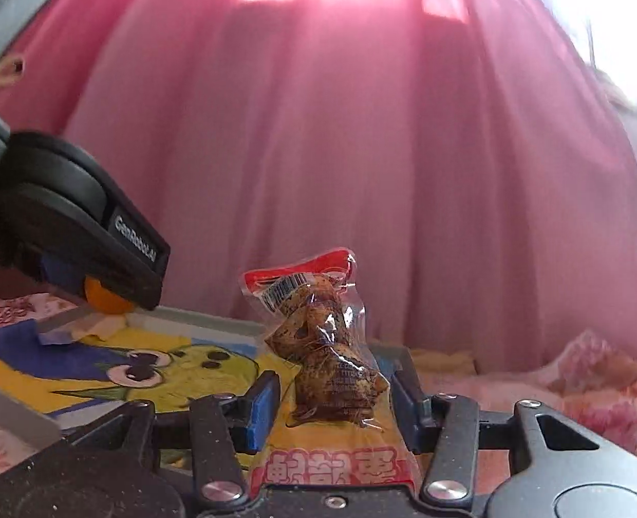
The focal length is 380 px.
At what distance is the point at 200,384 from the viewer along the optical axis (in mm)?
311

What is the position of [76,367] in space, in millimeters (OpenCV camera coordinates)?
(-224, 94, 291)

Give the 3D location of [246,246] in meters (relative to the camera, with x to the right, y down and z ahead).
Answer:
(-0.100, -0.018, 0.525)

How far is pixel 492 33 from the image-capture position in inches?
13.31

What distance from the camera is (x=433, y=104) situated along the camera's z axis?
1.580ft

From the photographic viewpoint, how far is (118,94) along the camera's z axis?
0.448 meters

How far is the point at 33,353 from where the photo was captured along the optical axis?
0.272m

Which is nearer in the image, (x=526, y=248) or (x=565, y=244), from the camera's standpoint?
(x=565, y=244)

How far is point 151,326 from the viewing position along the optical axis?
414mm

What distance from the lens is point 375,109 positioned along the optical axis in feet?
1.507

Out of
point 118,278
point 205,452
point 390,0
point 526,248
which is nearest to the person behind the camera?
point 205,452

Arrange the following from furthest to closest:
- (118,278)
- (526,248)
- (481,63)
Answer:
(481,63) → (526,248) → (118,278)

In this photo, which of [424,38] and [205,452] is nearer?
[205,452]

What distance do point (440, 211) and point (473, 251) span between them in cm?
7.0

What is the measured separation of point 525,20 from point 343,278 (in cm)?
39.4

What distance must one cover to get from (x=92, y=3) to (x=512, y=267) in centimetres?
71.2

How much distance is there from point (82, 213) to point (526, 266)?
40.4 cm

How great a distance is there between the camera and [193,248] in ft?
1.792

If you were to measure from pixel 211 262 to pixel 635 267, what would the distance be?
533 millimetres

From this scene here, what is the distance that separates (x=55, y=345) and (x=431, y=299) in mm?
454

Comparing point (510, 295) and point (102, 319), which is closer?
point (102, 319)

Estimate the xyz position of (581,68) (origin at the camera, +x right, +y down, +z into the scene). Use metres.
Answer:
(0.286, -0.219, 0.312)

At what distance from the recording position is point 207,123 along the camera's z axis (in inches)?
20.94
